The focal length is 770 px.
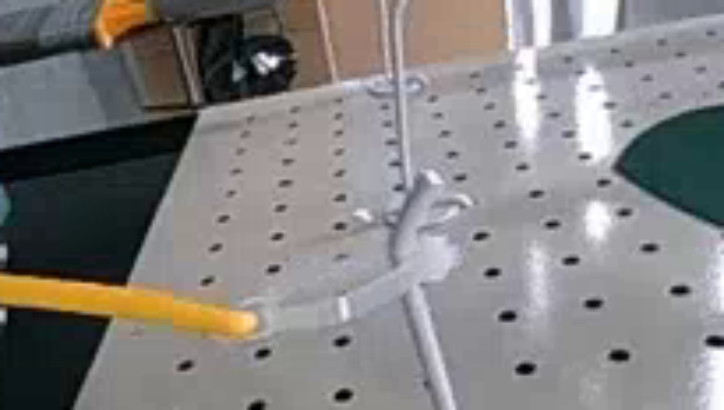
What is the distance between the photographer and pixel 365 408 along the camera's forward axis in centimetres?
24.0

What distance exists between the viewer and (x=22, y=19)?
1.564 feet

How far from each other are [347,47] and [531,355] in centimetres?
342.8

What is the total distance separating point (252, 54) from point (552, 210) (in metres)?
3.234

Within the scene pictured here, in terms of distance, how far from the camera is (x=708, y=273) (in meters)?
0.274

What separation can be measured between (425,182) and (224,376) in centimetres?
14.8

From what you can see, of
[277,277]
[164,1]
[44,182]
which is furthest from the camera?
[44,182]

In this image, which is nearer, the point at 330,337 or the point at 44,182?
the point at 330,337

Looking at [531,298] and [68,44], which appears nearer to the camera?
[531,298]

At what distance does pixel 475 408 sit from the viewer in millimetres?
232

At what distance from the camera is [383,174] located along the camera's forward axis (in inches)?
15.65

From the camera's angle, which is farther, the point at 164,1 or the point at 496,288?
the point at 164,1

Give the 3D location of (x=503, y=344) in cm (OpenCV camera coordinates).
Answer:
(4.7, 4.7, 25.7)

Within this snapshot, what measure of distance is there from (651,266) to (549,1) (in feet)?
13.142

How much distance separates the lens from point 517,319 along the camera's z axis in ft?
0.883

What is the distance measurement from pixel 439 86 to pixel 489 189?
0.499ft

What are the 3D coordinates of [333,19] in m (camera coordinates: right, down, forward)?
(-0.137, -0.827, 3.546)

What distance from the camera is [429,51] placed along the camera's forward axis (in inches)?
139.15

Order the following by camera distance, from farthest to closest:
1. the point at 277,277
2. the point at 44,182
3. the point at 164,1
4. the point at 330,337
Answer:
the point at 44,182, the point at 164,1, the point at 277,277, the point at 330,337

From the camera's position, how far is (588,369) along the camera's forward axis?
0.786 feet

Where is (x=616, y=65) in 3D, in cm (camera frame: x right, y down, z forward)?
(15.1, -8.2, 47.9)

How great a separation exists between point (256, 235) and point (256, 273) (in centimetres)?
3.8

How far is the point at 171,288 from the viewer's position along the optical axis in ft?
1.081
